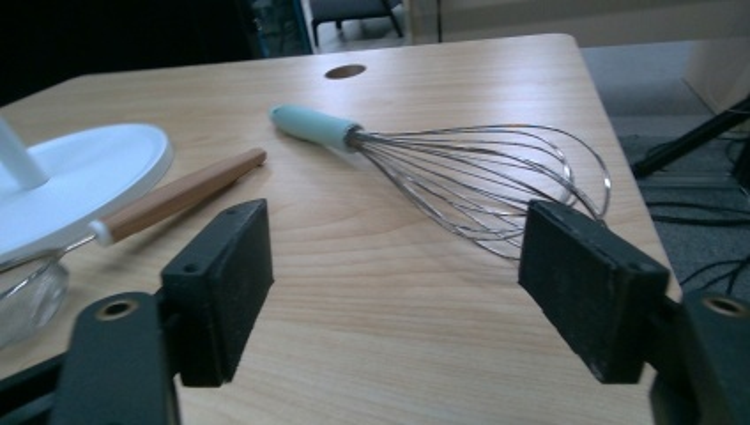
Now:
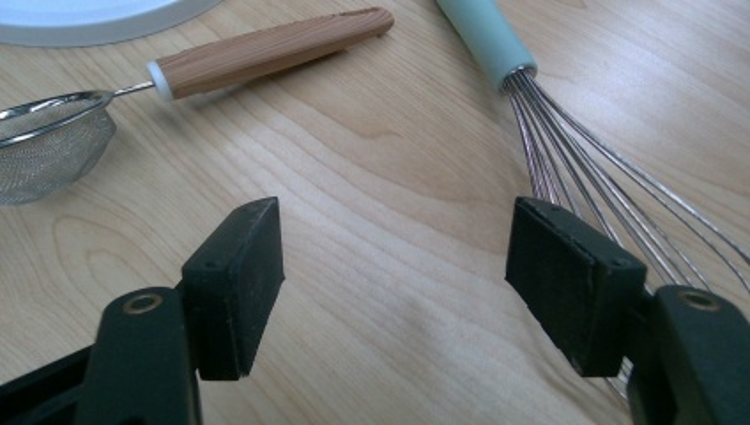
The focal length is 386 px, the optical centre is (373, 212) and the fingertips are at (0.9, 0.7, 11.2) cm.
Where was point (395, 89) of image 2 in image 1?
[281, 184]
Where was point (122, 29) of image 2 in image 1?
[71, 231]
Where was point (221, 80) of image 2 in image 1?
[149, 216]
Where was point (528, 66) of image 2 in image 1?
[353, 126]
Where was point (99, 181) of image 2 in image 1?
[58, 326]
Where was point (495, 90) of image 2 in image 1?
[344, 149]
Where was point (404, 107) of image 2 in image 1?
[291, 190]
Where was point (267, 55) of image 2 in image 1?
[180, 190]
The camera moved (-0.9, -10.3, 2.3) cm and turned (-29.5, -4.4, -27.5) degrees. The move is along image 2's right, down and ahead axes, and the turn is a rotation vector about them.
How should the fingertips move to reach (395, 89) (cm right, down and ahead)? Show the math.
Match in image 1: (281, 184)
Lens distortion: small
Corrected for the turn = (281, 184) rotated by (29.5, 4.4, 27.5) degrees = (377, -79)
Shift in y = -79 - 89 = -168 px
Pixels from centre = -79 - 212 = -291 px
Depth = (focal length * move down - pixels from centre * move ahead) / shift = (386 * (-10.3) - (-291) * 2.3) / (-168) = (-3975.8 - (-669.3)) / (-168) = -3306.5 / (-168) = 19.7 cm
Right of the camera = (x - centre x) * depth / focal length = (395 - 373) * 19.7 / 386 = 1.1 cm
Down from the camera = (y - centre y) * depth / focal length = (89 - 212) * 19.7 / 386 = -6.3 cm
From the fingertips = (right, down, depth) - fingertips = (1.1, -6.3, 19.7) - (0.9, 0.7, 11.2) = (0.2, -7.0, 8.5) cm
Between the fingers? no
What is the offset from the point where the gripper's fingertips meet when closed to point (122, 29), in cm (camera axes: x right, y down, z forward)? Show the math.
Match in image 1: (71, 231)
Lens distortion: small
Corrected for the turn = (71, 231) rotated by (29.5, 4.4, 27.5) degrees = (136, -138)
Shift in y = -138 - 29 = -167 px
Pixels from centre = -138 - 212 = -350 px
Depth = (focal length * move down - pixels from centre * move ahead) / shift = (386 * (-10.3) - (-350) * 2.3) / (-167) = (-3975.8 - (-805)) / (-167) = -3170.8 / (-167) = 19.0 cm
Right of the camera: about -12.5 cm
Down from the camera: about -9.1 cm
From the fingertips = (right, down, depth) - fingertips = (-12.5, -9.1, 19.0) - (0.9, 0.7, 11.2) = (-13.4, -9.8, 7.8) cm
Between the fingers? no
